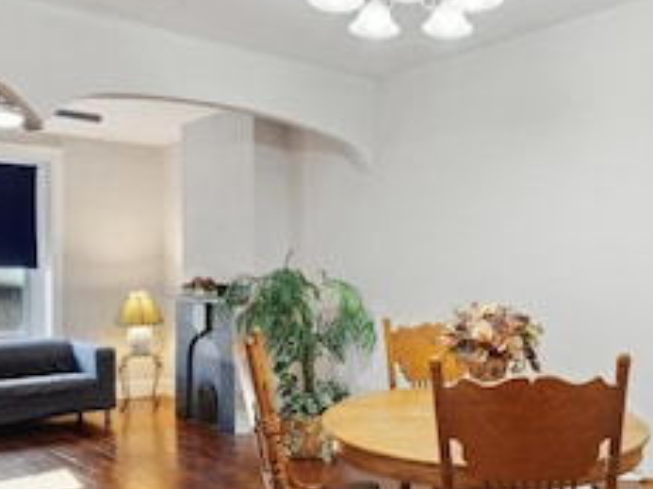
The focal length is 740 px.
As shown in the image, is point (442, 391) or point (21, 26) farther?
point (21, 26)

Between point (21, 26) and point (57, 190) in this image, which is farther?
point (57, 190)

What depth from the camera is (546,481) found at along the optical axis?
1.78 metres

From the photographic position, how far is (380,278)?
5.37 metres

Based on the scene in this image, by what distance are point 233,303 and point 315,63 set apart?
1879 mm

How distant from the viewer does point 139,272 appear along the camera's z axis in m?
7.88

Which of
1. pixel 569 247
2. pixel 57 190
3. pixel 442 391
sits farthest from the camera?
pixel 57 190

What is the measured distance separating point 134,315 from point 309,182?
7.79 feet

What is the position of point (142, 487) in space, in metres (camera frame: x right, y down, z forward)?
(-1.05, 1.45, 4.49)

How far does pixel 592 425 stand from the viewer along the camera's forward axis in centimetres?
174

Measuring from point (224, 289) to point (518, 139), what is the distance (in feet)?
9.36

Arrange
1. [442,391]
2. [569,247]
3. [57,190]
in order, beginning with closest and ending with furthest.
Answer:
[442,391]
[569,247]
[57,190]

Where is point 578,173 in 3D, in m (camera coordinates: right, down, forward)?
(1.42, -0.39, 4.01)

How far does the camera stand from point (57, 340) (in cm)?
674

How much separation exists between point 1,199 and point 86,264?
35.9 inches

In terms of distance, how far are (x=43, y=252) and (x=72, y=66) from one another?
3.56 metres

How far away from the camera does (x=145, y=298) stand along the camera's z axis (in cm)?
742

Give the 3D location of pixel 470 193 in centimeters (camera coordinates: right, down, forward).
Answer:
(95, -31, 468)

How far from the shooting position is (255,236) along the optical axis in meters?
5.94

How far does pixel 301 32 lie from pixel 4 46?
1546 millimetres

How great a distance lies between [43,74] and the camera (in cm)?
414

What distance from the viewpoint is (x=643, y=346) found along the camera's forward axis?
3653mm

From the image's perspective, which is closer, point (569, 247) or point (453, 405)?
point (453, 405)
